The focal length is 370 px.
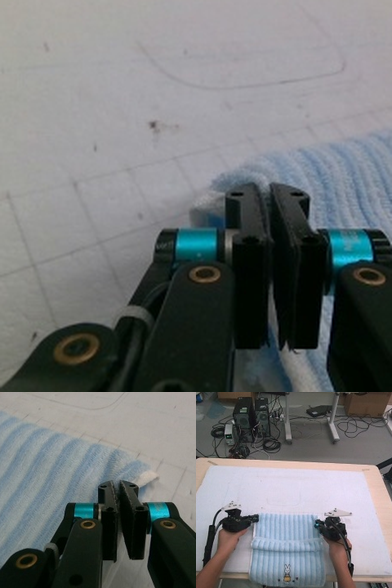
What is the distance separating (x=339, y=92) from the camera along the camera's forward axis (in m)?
0.22

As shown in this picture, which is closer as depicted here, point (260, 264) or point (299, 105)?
point (260, 264)

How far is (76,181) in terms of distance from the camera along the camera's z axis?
12.9cm

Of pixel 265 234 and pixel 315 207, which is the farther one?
pixel 315 207

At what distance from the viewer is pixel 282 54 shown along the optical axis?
0.22m

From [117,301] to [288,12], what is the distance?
237mm

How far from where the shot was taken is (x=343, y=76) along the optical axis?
0.23 meters

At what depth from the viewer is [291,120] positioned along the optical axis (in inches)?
7.33

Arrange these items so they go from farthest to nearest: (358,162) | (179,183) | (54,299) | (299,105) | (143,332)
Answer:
1. (299,105)
2. (358,162)
3. (179,183)
4. (54,299)
5. (143,332)

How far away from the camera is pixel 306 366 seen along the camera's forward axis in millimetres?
94

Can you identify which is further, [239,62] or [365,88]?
[365,88]

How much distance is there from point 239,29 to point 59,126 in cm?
13.5

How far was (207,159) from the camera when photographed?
0.501ft

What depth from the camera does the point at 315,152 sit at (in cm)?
17.0

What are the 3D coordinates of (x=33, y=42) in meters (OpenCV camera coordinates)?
(-0.067, -0.064, 0.160)

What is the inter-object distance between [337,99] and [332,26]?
0.10 meters

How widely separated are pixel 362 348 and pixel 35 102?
0.440 feet

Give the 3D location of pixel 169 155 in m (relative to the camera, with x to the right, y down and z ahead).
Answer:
(-0.010, -0.016, 0.148)

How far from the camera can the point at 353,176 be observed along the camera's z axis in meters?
0.17

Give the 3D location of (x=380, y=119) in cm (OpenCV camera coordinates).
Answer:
(11.2, -4.6, 21.7)

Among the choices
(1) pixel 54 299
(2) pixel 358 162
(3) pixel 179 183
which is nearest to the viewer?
(1) pixel 54 299

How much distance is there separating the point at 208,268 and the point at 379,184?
13.3 cm

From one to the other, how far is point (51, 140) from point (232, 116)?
0.264ft
